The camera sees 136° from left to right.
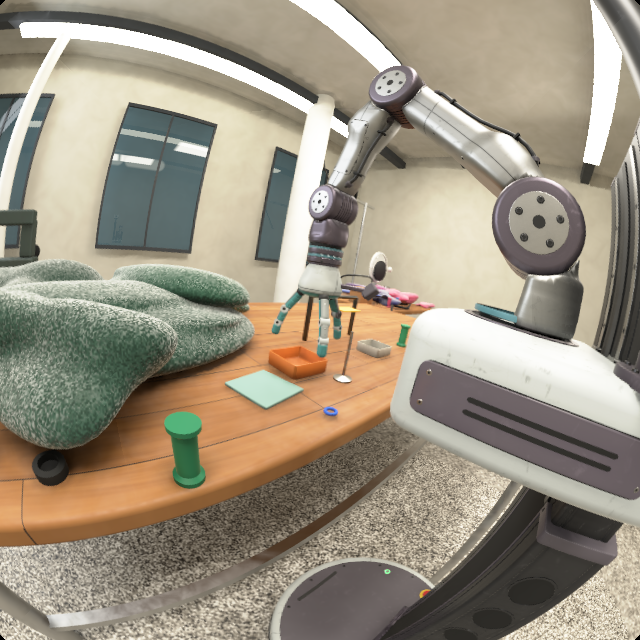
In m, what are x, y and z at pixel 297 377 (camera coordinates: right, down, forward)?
(-0.056, 0.143, 0.663)

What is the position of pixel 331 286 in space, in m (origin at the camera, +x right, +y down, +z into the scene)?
(0.018, -0.053, 0.427)

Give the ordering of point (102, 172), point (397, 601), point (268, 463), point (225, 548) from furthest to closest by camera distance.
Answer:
point (102, 172)
point (225, 548)
point (397, 601)
point (268, 463)

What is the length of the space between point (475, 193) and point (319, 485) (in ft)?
15.993

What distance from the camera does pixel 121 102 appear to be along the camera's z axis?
198.2 cm

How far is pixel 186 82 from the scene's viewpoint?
2.444 m

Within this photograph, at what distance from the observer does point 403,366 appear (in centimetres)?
17.1

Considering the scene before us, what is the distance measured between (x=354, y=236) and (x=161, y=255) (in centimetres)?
402.4

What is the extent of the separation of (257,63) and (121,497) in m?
3.844

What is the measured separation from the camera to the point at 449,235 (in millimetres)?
4283

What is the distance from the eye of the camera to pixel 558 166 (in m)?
2.676

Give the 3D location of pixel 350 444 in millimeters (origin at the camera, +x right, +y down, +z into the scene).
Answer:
(196, 800, 1605)

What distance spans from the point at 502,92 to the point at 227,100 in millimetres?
3772

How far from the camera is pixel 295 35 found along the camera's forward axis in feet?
5.676

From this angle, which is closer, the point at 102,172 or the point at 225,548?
the point at 225,548

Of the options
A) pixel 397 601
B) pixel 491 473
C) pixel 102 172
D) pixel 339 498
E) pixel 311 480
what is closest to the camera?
pixel 397 601

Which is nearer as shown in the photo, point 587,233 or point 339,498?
point 339,498

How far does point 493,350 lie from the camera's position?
12.7 centimetres

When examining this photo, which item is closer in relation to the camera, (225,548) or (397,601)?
(397,601)

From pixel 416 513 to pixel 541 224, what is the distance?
1399mm

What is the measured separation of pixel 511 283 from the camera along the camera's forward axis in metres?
3.574

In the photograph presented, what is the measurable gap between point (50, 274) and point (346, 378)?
0.969 metres

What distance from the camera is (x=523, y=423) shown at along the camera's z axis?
109 mm
